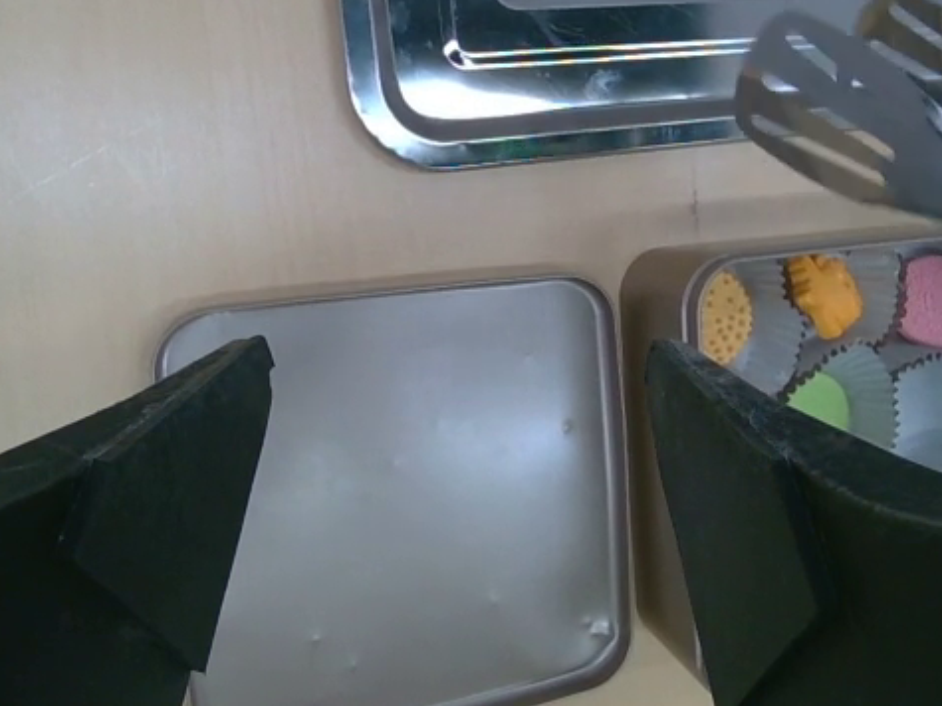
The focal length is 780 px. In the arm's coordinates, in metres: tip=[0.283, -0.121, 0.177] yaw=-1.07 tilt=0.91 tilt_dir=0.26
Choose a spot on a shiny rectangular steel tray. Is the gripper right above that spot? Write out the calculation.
Shiny rectangular steel tray: pixel (532, 18)
Spot straight below the gripper: (353, 306)
Offset right in the image ≈ 0.075 m
Offset up in the image ≈ 0.118 m
Image right, in the arm's axes = (cos(yaw), sin(yaw)) = (cos(-1.07), sin(-1.07)) = (0.480, -0.877)
Image up, in the arm's axes = (-sin(yaw), cos(yaw)) = (0.877, 0.480)
Move = offset right × image right + offset up × image up = 0.075 × (0.480, -0.877) + 0.118 × (0.877, 0.480) = (0.139, -0.009) m
New position = tip + move = (0.283, -0.121) + (0.139, -0.009) = (0.422, -0.130) m
Distance to move = √(0.139² + (-0.009)²) = 0.139 m
Lined up (within 0.02 m)? 0.139 ≥ 0.02, so no
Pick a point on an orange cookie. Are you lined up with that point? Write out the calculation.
Orange cookie: pixel (726, 316)
Spot straight below the gripper: (353, 306)
Offset right in the image ≈ 0.162 m
Offset up in the image ≈ -0.008 m
Image right, in the arm's axes = (cos(yaw), sin(yaw)) = (cos(-1.07), sin(-1.07)) = (0.480, -0.877)
Image up, in the arm's axes = (-sin(yaw), cos(yaw)) = (0.877, 0.480)
Move = offset right × image right + offset up × image up = 0.162 × (0.480, -0.877) + (-0.008) × (0.877, 0.480) = (0.071, -0.146) m
New position = tip + move = (0.283, -0.121) + (0.071, -0.146) = (0.354, -0.267) m
Distance to move = √(0.071² + (-0.146)²) = 0.162 m
Lined up (within 0.02 m)? 0.162 ≥ 0.02, so no
